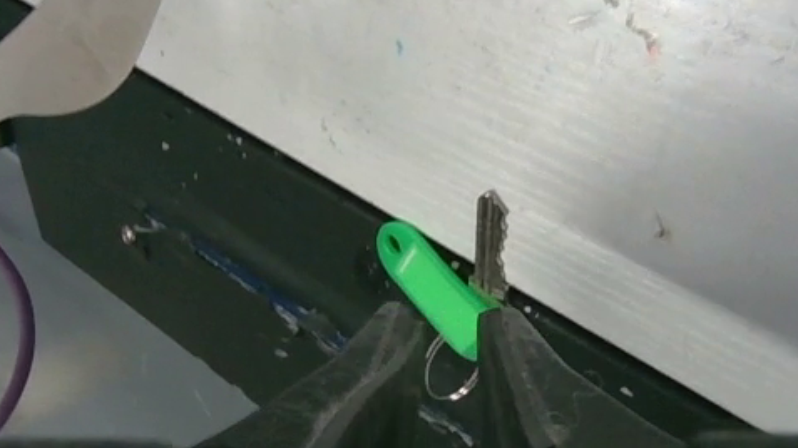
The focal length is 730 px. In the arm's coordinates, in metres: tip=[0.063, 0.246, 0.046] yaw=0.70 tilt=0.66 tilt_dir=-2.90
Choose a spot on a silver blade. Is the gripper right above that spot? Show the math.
Silver blade: at (489, 274)
Going straight down, the gripper lands at: (547, 218)
Error right in the picture ≈ -0.014 m
Error up in the picture ≈ -0.023 m
Picture right, in the arm's axes = (cos(yaw), sin(yaw)) = (cos(0.70), sin(0.70)) = (0.765, 0.644)
Picture up, in the arm's axes = (-sin(yaw), cos(yaw)) = (-0.644, 0.765)
Move = error right · picture right + error up · picture up = -0.014 · (0.765, 0.644) + (-0.023) · (-0.644, 0.765) = (0.004, -0.027) m
Goal = tip + move = (0.063, 0.246) + (0.004, -0.027) = (0.067, 0.219) m
Distance to move = √(0.004² + (-0.027)²) = 0.027 m
Lined up (within 0.02 m)? 0.027 ≥ 0.02, so no
